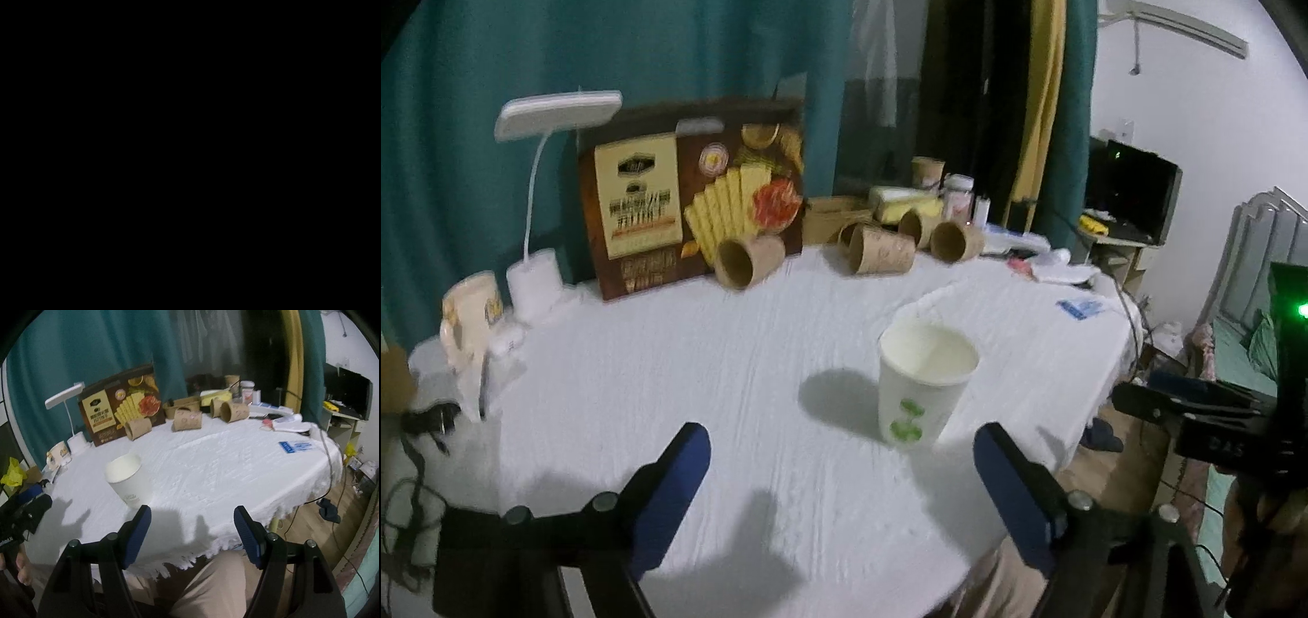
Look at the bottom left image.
Q1. How far does the spot at pixel 248,400 lie from the point of view of this shot?
(1) 580 millimetres
(2) 935 millimetres
A1. 1

Q2. Is it the spot at pixel 127,435 or the spot at pixel 79,529 that's closer to the camera?
(1) the spot at pixel 79,529
(2) the spot at pixel 127,435
A2. 1

Q3. Verify: the spot at pixel 134,508 has smaller depth from the camera than the cup seen at 129,480.
(1) No
(2) Yes
A3. 1

Q4. Which sits closer to the camera, the spot at pixel 85,418 or the spot at pixel 166,566, in this frame?
(1) the spot at pixel 85,418
(2) the spot at pixel 166,566
A4. 2

Q5. Tell me the distance from the viewpoint to the spot at pixel 272,385.
(1) 3966 millimetres
(2) 853 millimetres
(3) 1839 millimetres
A5. 2

Q6. If you stretched a string from the spot at pixel 272,385 straight to the cup seen at 129,480, how long would it be?
(1) 537 millimetres
(2) 1165 millimetres
(3) 791 millimetres
A6. 2

